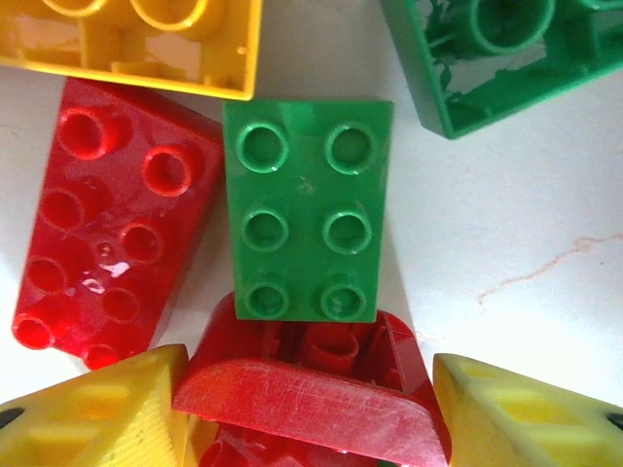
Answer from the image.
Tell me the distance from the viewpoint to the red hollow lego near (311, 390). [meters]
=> 0.076 meters
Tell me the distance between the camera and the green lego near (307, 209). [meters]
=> 0.074 meters
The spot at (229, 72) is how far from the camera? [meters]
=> 0.067 meters
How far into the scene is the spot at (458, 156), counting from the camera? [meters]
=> 0.090 meters
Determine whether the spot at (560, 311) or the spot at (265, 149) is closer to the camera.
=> The spot at (265, 149)
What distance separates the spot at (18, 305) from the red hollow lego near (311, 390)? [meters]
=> 0.068 meters
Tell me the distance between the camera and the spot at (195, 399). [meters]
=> 0.077 meters
